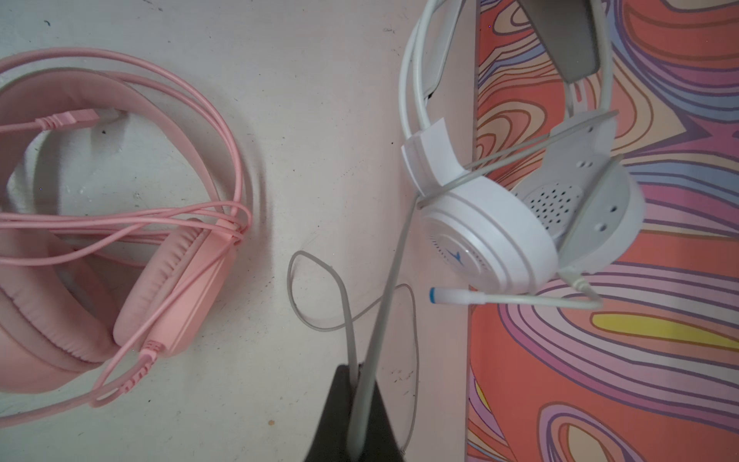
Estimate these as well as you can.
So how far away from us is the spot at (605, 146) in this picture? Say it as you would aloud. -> Twenty centimetres
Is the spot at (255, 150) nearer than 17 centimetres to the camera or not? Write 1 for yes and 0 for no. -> 0
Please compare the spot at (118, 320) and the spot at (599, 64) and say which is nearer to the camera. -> The spot at (118, 320)
